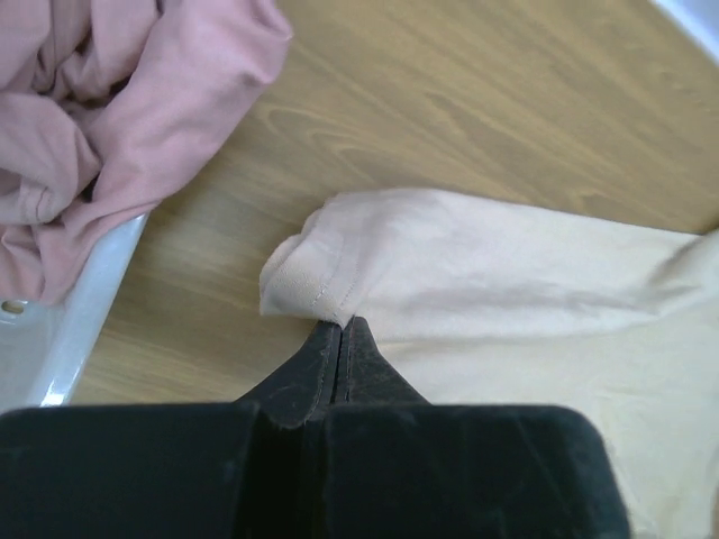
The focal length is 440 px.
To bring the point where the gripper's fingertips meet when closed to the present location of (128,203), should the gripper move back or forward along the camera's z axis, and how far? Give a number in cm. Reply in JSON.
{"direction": "forward", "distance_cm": 2.4}

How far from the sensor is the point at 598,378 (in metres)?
0.43

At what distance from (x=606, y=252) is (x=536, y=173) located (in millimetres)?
108

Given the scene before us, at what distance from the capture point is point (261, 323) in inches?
12.00

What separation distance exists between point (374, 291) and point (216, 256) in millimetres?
114

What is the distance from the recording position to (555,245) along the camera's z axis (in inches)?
15.69

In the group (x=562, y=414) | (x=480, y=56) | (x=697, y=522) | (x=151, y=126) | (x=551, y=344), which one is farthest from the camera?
(x=697, y=522)

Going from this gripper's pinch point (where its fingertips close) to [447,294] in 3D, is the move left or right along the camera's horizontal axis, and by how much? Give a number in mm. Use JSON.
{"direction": "right", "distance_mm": 74}

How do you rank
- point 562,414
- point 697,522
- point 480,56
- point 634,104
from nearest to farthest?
point 562,414 < point 480,56 < point 634,104 < point 697,522

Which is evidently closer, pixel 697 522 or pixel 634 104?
pixel 634 104

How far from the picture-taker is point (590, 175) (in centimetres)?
42.5

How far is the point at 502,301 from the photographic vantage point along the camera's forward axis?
373 millimetres

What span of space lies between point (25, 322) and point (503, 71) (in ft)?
1.31

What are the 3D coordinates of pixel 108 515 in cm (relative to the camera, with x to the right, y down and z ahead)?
(-1.7, 1.6, 3.0)

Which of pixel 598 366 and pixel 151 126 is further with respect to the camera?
pixel 598 366

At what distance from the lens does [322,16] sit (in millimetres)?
318

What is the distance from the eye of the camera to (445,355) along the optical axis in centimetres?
36.1

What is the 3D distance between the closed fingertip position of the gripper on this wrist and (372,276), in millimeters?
172

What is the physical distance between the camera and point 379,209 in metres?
0.33

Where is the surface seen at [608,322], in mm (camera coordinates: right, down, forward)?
(236, 45, 418)

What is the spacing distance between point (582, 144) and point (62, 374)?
1.463 ft

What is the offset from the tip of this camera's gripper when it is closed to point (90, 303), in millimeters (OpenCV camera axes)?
(-103, -5, 24)

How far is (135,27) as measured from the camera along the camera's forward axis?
0.611ft

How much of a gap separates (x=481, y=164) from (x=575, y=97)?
133 millimetres

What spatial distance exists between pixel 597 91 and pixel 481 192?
0.581ft

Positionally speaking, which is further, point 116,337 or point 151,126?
point 116,337

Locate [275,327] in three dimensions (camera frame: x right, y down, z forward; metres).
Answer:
(-0.061, 0.036, 0.309)
